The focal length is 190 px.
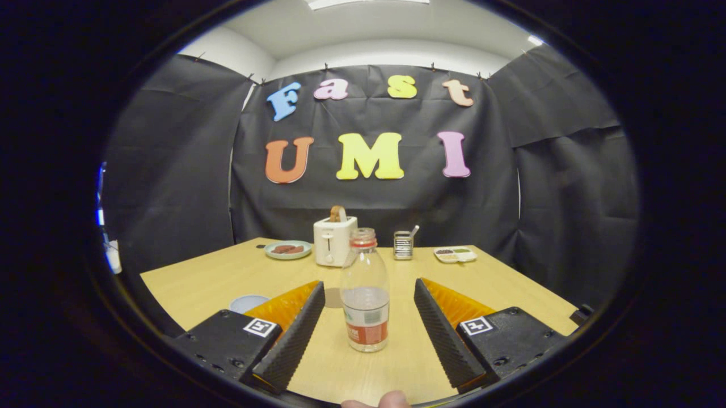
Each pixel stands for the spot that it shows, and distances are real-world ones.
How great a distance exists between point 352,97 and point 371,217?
89.9 centimetres

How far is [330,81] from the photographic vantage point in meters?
1.024

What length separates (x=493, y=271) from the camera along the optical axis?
1.481ft

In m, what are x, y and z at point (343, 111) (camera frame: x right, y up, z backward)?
(-0.154, 0.707, -0.989)

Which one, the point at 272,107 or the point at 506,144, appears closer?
the point at 506,144

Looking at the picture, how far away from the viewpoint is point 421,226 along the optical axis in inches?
35.36

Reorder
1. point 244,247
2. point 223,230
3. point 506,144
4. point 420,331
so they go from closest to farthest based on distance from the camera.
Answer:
point 420,331 < point 244,247 < point 506,144 < point 223,230

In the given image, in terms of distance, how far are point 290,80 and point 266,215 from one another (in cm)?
128.3

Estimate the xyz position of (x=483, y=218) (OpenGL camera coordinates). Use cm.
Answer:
(61.8, -4.6, -86.5)

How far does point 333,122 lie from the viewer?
99.0 centimetres

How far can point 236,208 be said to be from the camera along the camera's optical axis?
103.5 cm

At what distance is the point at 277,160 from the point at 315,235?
0.727m

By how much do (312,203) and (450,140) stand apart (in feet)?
2.788

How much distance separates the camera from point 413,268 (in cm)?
54.3

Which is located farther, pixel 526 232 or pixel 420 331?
pixel 526 232

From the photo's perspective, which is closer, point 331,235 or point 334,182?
point 331,235

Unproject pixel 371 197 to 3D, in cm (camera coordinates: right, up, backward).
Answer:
(1.7, 7.8, -92.3)

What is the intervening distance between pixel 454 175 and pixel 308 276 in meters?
0.848

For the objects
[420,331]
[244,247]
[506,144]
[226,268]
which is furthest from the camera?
[506,144]

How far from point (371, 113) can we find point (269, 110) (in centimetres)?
80.4

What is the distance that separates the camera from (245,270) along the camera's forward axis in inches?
18.17

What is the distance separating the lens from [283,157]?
1.006 meters

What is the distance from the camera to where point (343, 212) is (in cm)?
67.5
